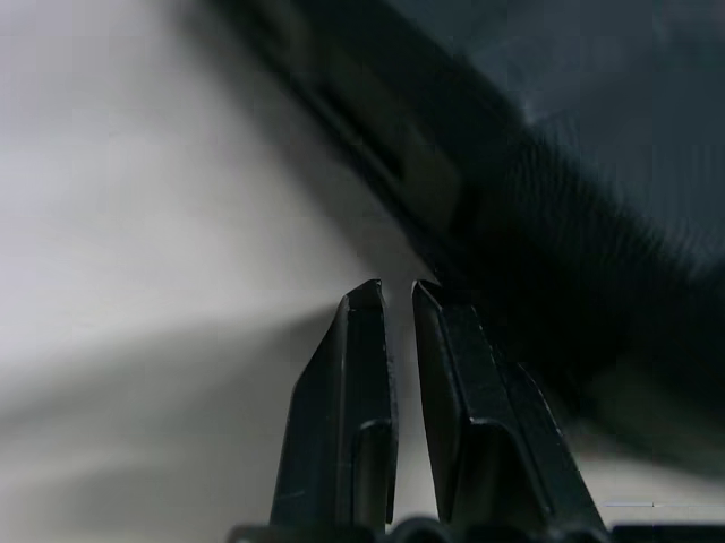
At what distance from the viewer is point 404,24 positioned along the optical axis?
83mm

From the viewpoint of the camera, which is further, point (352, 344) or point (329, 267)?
point (329, 267)

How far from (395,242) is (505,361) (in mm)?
50

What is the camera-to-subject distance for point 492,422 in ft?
0.193

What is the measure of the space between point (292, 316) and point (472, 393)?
56 millimetres

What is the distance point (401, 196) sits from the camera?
10.3cm

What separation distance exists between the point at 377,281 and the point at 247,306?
0.122 ft

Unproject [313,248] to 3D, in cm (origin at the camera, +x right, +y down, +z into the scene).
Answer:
(-1.2, -0.7, 11.5)

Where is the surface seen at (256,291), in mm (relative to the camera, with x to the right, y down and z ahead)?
(-26, 4, 109)

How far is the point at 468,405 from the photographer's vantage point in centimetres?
6.0

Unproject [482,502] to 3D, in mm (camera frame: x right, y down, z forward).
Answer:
(18, 34, 66)

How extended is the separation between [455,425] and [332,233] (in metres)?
0.067

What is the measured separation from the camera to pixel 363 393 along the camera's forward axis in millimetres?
62

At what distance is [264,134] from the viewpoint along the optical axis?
0.423 ft

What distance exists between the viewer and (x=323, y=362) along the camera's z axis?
69 mm

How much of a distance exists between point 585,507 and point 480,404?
1.7 cm

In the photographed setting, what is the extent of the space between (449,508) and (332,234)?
69mm

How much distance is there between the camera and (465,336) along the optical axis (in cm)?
7.0

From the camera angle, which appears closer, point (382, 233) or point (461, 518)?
point (461, 518)

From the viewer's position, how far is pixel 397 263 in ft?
0.359
